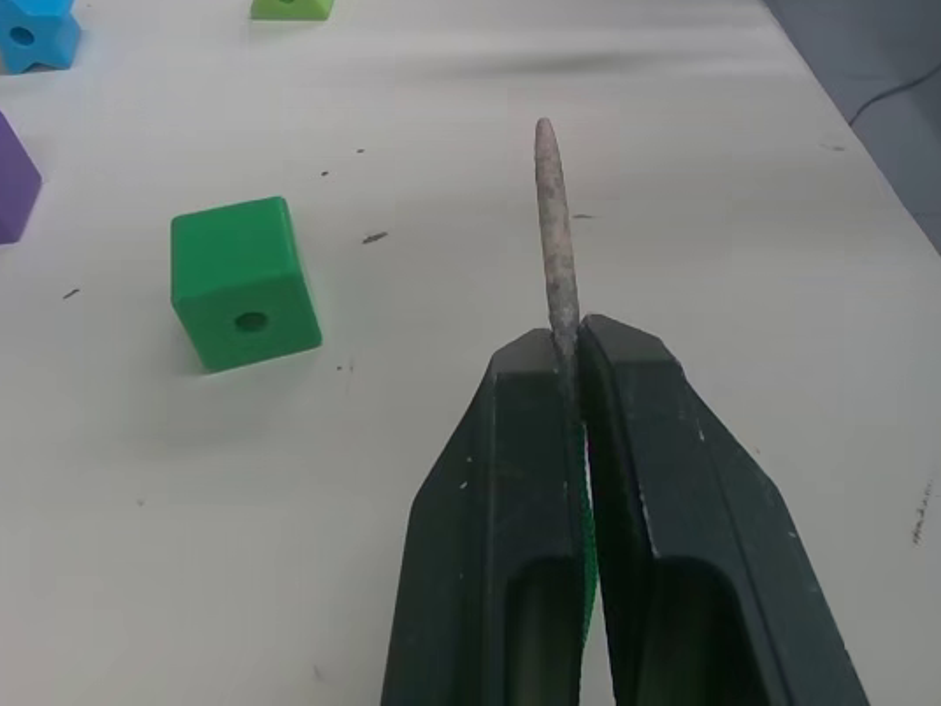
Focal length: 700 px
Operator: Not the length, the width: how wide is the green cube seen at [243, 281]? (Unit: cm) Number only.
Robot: 2.9
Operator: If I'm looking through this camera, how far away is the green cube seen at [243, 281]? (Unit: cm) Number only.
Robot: 15.5
